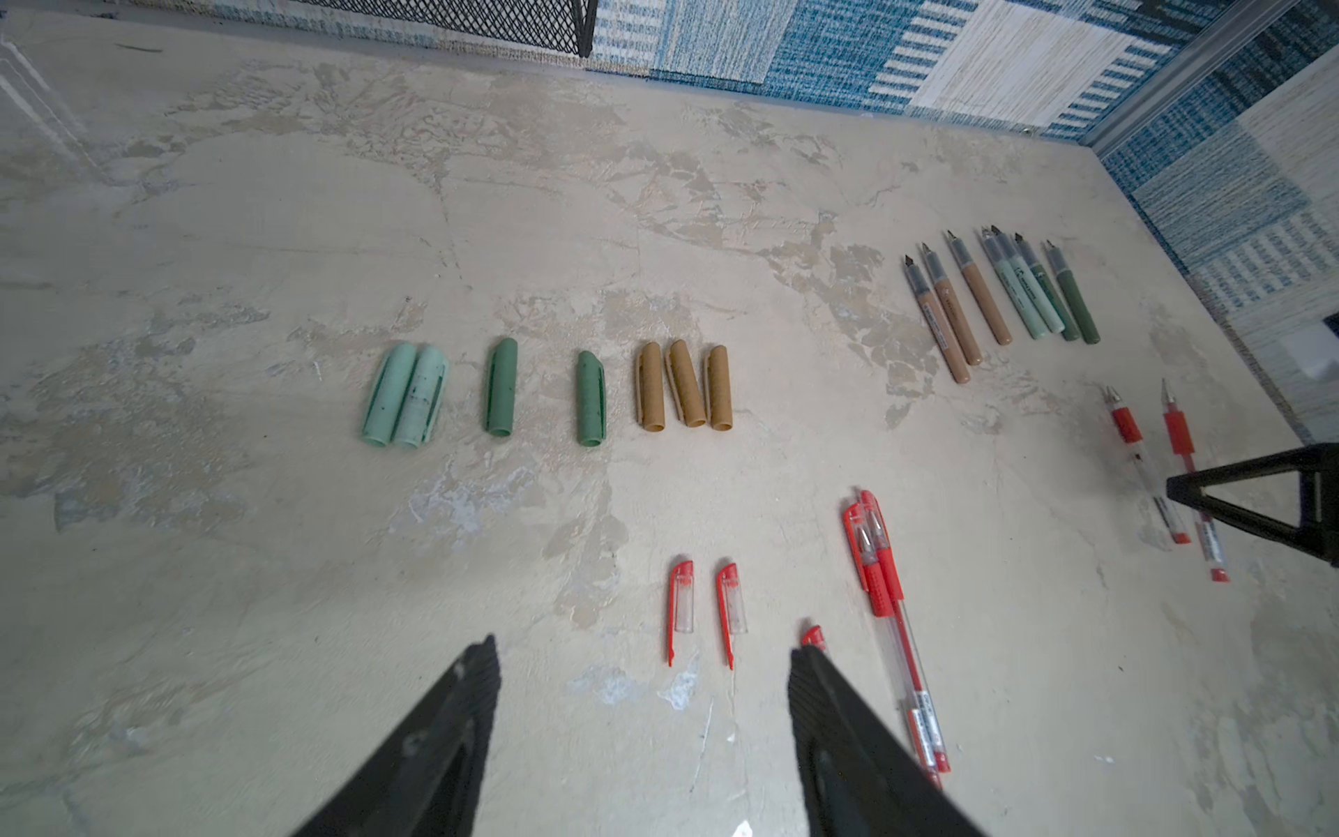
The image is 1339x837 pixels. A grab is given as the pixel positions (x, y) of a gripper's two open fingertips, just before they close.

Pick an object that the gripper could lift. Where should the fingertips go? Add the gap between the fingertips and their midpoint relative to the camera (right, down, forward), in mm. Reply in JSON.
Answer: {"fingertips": [[560, 400], [623, 403]], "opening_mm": 40, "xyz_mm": [-33, -1, 300]}

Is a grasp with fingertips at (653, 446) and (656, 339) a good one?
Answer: Yes

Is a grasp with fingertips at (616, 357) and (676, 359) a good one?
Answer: No

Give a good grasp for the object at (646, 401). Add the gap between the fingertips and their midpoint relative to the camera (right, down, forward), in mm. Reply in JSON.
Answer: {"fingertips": [[642, 339], [657, 444]], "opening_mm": 74, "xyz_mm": [4, -9, 315]}

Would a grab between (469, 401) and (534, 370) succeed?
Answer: Yes

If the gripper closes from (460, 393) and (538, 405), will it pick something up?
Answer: Yes

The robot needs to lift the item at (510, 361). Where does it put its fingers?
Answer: [[469, 389], [535, 391]]

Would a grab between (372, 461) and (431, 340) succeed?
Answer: Yes

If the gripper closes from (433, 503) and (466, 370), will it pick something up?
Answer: No

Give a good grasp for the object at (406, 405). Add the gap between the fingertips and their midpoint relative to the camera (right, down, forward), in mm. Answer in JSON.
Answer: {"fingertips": [[380, 471], [432, 334]], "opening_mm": 84, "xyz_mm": [-135, -3, 271]}

